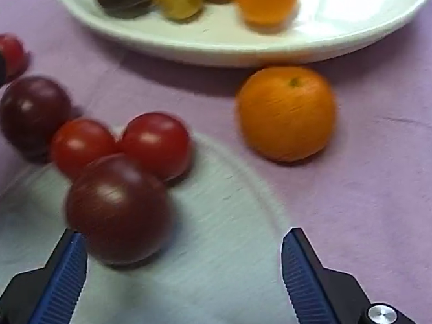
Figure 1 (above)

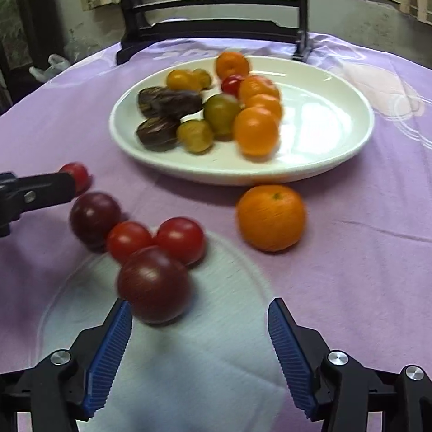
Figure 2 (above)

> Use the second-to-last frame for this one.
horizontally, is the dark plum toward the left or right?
left
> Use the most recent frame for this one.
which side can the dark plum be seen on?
left
